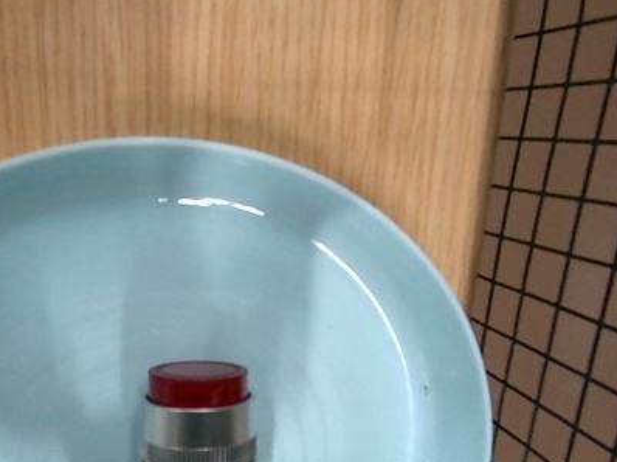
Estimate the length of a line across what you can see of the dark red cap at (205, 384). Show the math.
True size ≈ 2.3 cm
Edges: (149, 384), (247, 384)
Size in pixels = 247 - 149 = 98 px
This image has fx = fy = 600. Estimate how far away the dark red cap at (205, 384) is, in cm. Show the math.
Distance = focal length * true size / size in pixels = 600 * 2.3 / 98 = 14.1 cm
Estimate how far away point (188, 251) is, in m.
0.148
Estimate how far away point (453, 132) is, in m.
0.158
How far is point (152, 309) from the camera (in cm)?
15.2
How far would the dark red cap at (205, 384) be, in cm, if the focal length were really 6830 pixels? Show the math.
Distance = focal length * true size / size in pixels = 6830 * 2.3 / 98 = 160.3 cm
